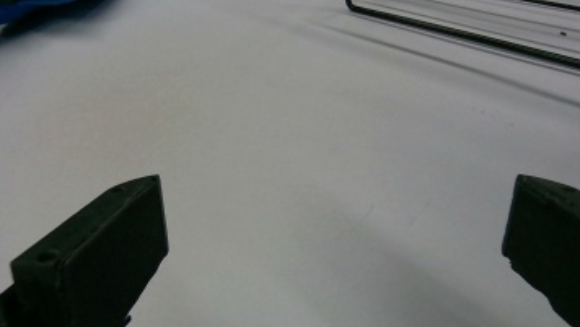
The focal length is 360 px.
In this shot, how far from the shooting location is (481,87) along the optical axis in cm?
19.2

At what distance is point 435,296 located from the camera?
0.134m

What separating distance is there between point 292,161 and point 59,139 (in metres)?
0.178

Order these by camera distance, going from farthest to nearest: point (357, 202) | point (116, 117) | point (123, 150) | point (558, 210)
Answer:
1. point (116, 117)
2. point (123, 150)
3. point (357, 202)
4. point (558, 210)

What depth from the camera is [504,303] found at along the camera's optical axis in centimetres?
12.8

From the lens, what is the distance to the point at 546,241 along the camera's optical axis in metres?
0.076

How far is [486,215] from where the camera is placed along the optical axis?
0.149 metres

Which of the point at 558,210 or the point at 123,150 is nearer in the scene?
the point at 558,210

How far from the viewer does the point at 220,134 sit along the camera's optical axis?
218 millimetres

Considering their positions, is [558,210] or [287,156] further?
[287,156]

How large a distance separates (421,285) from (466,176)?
57mm

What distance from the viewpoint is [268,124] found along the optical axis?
0.214 m

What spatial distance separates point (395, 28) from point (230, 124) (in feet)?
0.430

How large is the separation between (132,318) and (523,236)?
157 millimetres

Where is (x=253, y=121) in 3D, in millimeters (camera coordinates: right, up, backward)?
(-22, 26, -219)

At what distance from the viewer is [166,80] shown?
10.57 inches

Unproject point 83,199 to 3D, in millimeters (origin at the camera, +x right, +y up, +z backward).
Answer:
(-122, -21, -213)

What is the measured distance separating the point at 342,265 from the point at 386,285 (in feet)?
0.065

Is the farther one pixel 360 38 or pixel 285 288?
pixel 360 38

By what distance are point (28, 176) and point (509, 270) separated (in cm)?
28.0

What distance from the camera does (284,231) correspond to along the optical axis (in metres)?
0.168

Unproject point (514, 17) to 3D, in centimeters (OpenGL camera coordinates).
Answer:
(14.4, 9.4, -22.1)

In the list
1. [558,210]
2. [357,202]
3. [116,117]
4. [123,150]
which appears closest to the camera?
[558,210]
